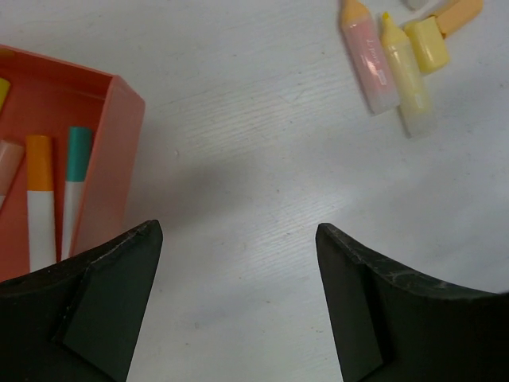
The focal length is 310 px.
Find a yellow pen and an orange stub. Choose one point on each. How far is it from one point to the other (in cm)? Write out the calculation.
Yellow pen: at (416, 105), depth ≈ 25.6 cm
Orange stub: at (40, 153), depth ≈ 16.7 cm
Offset across the image ≈ 25.6 cm
Depth offset = 25.6 - 16.7 = 8.9 cm
Straight-line distance = √(offset across the image² + depth offset²) = √(25.6² + 8.9²) = 27.1 cm
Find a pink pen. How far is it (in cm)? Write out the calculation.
Pixel: (358, 23)
Edge pixels: (353, 59), (382, 49)
Apparent span = √((382 - 353)² + (59 - 49)²) = 31 px
Actual span ≈ 2.4 cm
Distance = focal length · actual span / apparent span = 310 · 2.4 / 31 = 24.0 cm
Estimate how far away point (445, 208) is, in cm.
28.2
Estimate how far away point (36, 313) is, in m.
0.066
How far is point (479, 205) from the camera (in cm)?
28.5
